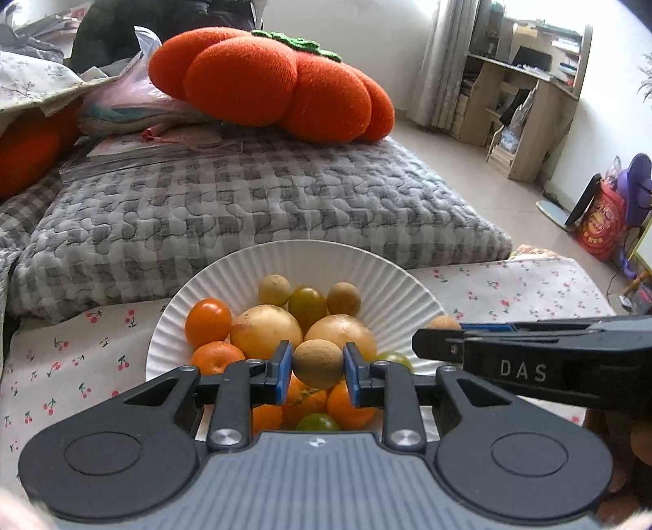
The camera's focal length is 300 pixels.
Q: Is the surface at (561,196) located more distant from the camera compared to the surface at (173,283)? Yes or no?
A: yes
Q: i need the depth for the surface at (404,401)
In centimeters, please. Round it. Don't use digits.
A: eight centimetres
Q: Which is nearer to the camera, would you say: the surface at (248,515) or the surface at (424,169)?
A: the surface at (248,515)
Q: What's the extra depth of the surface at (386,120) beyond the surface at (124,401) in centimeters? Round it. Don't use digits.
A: thirty-one centimetres
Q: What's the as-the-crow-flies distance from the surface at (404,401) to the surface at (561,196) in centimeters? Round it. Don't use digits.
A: two hundred four centimetres
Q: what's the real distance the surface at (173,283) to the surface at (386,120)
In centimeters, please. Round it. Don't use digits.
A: thirty-four centimetres
